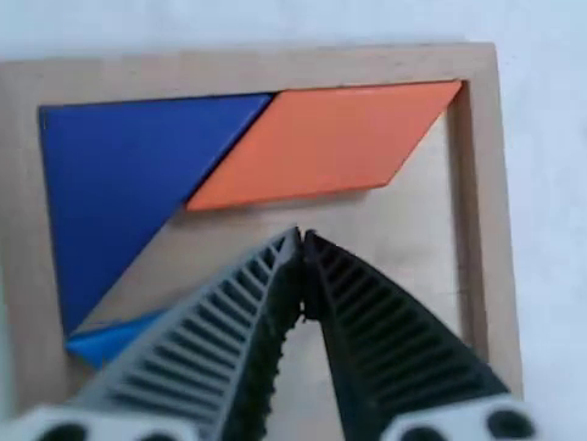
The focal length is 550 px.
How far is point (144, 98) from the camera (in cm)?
12.2
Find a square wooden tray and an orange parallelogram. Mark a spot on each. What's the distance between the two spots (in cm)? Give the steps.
Square wooden tray: pixel (240, 63), depth ≈ 12.9 cm
Orange parallelogram: pixel (325, 143), depth ≈ 13.3 cm
Difference across the image ≈ 2.7 cm
Depth difference = 13.3 − 12.9 = 0.4 cm
Straight-line distance = √(difference across the image² + depth difference²) = √(2.7² + 0.4²) = 2.7 cm
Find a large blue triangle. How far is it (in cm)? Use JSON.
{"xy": [118, 173], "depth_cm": 12.0}
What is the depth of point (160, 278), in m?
0.13
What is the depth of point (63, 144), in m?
0.12
